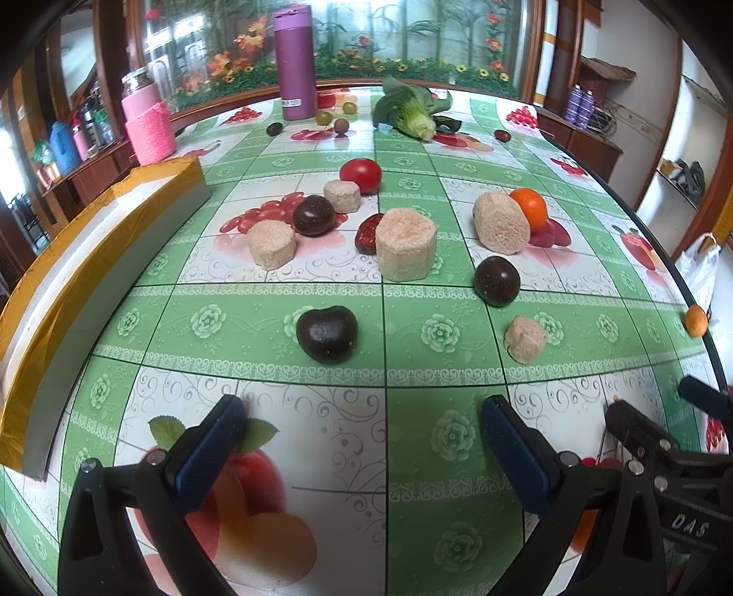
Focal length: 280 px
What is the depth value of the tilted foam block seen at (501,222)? In this image, the depth of the tilted foam block seen at (501,222) is roughly 15.6 centimetres.
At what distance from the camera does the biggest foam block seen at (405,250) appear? The camera sees the biggest foam block seen at (405,250) at a depth of 13.2 centimetres.
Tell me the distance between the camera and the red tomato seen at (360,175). The red tomato seen at (360,175) has a depth from the camera of 19.2 centimetres.
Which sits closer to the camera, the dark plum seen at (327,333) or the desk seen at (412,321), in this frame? Looking at the dark plum seen at (327,333) and the desk seen at (412,321), the camera sits closer to the dark plum.
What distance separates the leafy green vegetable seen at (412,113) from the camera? The depth of the leafy green vegetable seen at (412,113) is 28.4 centimetres.
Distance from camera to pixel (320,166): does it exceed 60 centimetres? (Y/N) N
